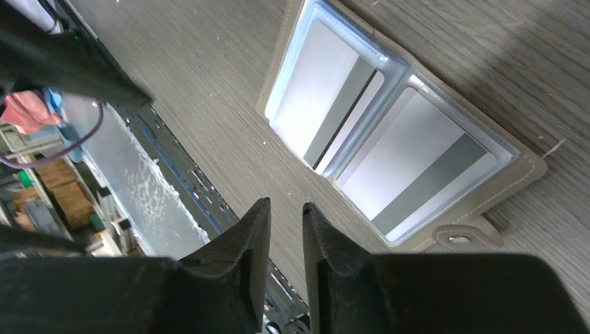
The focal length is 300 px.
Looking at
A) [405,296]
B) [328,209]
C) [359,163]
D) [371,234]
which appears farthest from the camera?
[328,209]

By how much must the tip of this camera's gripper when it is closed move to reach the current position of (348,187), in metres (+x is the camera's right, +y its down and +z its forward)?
(0.041, -0.007, 0.054)

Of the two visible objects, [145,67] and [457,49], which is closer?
[457,49]

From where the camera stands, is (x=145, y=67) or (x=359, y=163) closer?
(x=359, y=163)

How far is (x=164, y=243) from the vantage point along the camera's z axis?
0.630 m

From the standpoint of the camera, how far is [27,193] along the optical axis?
3415 millimetres

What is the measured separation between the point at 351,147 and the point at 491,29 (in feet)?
0.294

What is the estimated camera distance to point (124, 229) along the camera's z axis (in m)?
0.794

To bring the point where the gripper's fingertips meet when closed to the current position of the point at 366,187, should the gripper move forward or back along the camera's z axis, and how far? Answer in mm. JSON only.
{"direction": "forward", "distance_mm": 42}

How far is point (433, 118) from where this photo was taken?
0.145 meters

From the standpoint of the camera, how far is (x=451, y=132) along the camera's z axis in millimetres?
141

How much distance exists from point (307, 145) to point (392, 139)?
2.40 inches

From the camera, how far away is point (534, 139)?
0.128 meters

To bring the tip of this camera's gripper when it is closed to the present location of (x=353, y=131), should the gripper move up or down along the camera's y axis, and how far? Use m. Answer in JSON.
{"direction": "up", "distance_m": 0.041}

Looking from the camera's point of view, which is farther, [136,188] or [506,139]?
[136,188]

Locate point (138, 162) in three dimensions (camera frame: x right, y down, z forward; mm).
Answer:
(-270, -15, 529)

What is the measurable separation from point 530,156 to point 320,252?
0.353ft

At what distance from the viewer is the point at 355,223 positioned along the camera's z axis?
0.224 meters

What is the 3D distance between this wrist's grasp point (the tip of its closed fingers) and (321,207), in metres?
0.099

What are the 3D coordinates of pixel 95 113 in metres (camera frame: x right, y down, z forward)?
(-0.395, -0.116, 0.601)

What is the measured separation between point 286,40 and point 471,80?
10.9 cm

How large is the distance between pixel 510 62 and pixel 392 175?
0.076 meters

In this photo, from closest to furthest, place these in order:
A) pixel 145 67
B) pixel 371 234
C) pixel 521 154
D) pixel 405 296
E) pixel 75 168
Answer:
pixel 405 296
pixel 521 154
pixel 371 234
pixel 145 67
pixel 75 168

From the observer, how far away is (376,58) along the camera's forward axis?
0.492ft

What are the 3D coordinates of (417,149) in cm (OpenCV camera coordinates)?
(6.6, -1.1, 15.6)

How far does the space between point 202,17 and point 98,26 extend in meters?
0.273

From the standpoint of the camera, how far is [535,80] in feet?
0.395
